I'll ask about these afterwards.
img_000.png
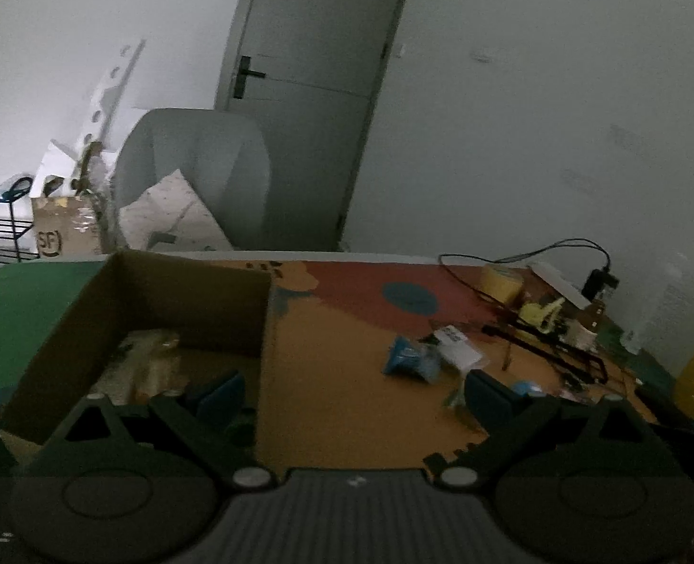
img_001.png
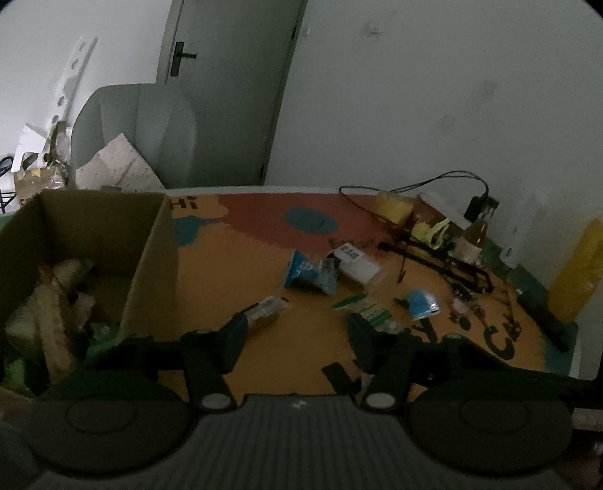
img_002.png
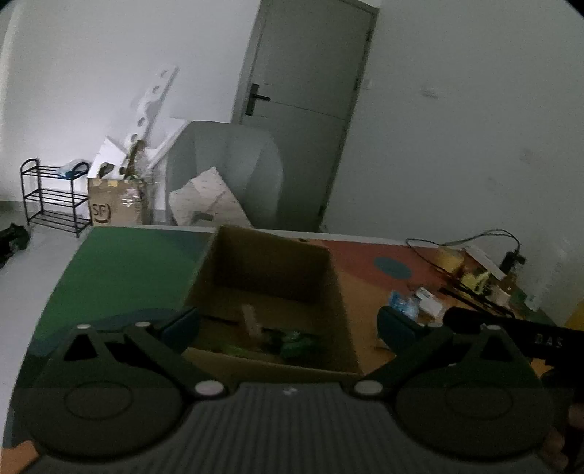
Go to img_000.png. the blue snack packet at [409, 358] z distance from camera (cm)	35.8
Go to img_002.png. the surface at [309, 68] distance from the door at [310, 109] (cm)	31.4
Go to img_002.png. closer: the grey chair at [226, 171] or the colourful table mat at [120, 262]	colourful table mat
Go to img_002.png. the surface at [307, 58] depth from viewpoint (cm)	158.6
